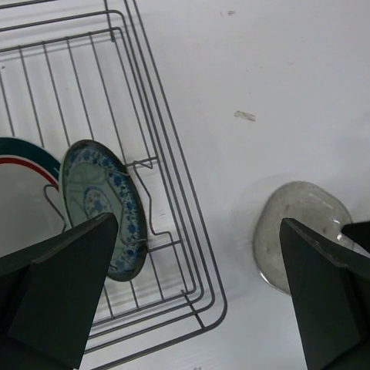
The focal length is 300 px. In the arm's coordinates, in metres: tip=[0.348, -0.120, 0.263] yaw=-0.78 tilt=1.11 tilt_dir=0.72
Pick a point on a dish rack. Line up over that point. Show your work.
Dish rack: pixel (186, 223)
Spot straight below the gripper: (179, 242)
Error right in the picture ≈ 0.009 m
Error up in the picture ≈ 0.023 m
Picture right, in the arm's axes = (cos(yaw), sin(yaw)) = (cos(-0.78), sin(-0.78)) = (0.711, -0.703)
Picture up, in the arm's axes = (-sin(yaw), cos(yaw)) = (0.703, 0.711)
Move = error right × picture right + error up × picture up = 0.009 × (0.711, -0.703) + 0.023 × (0.703, 0.711) = (0.023, 0.010) m
New position = tip + move = (0.348, -0.120) + (0.023, 0.010) = (0.371, -0.110) m
Length of the move = √(0.023² + 0.010²) = 0.025 m
Lined up already (within 0.02 m)? 0.025 ≥ 0.02, so no
